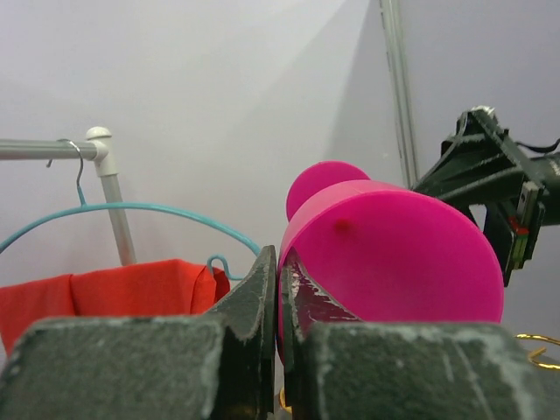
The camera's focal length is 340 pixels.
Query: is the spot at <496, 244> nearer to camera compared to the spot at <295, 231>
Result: no
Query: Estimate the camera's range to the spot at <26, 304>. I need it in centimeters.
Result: 39.0
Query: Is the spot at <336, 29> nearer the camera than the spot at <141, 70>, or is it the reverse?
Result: spot at <141, 70>
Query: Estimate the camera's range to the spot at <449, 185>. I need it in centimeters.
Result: 24.3
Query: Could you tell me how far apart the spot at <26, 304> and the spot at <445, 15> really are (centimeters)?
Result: 91.6
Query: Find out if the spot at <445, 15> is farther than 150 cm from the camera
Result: no
